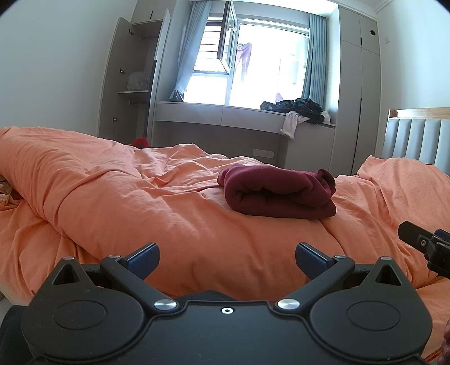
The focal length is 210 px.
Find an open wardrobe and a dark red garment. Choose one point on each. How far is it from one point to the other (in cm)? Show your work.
Open wardrobe: at (132, 78), depth: about 198.7 cm
Dark red garment: at (277, 193), depth: about 33.4 cm
Gap in the image plane: about 175.3 cm
Depth gap = 198.7 - 33.4 = 165.3 cm
Distance = sqrt(gap in the image plane^2 + depth gap^2) = sqrt(175.3^2 + 165.3^2) = 240.9 cm
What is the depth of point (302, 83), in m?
2.379
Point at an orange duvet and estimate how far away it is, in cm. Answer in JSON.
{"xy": [140, 202], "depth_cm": 31.3}
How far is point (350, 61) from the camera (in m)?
1.620
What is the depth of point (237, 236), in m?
0.283
